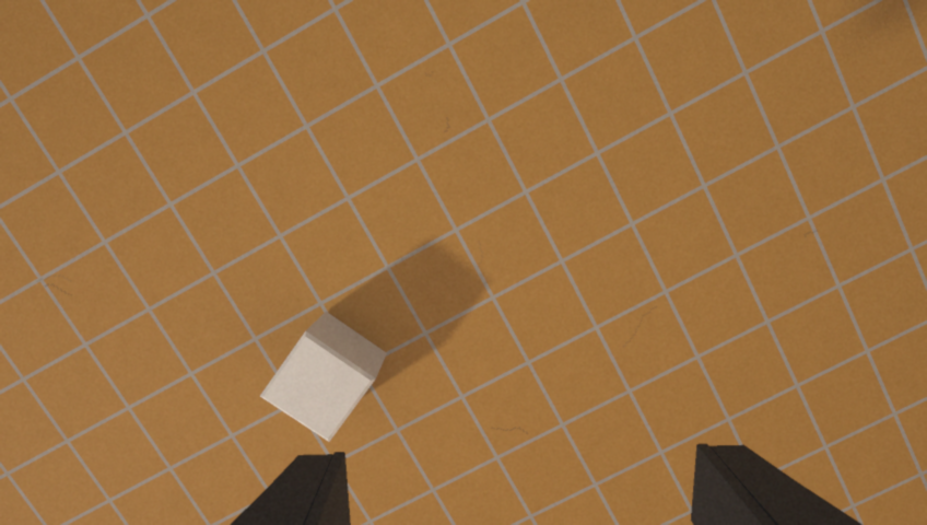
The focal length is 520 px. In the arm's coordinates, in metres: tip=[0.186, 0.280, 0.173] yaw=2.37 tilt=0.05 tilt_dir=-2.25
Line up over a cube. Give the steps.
Cube: pixel (325, 375)
Spot straight below the gripper: (490, 327)
Error right in the image ~ -0.056 m
Error up in the image ~ -0.007 m
Image right, in the arm's axes = (cos(yaw), sin(yaw)) = (cos(2.37), sin(2.37)) = (-0.717, 0.697)
Image up, in the arm's axes = (-sin(yaw), cos(yaw)) = (-0.697, -0.717)
Move = error right * image right + error up * image up = -0.056 * (-0.717, 0.697) + (-0.007) * (-0.697, -0.717) = (0.045, -0.034) m
New position = tip + move = (0.186, 0.280) + (0.045, -0.034) = (0.231, 0.246) m
Length of the move = sqrt(0.045**2 + (-0.034)**2) = 0.056 m
Lined up before the move (within 0.02 m)? 0.056 >= 0.02, so no
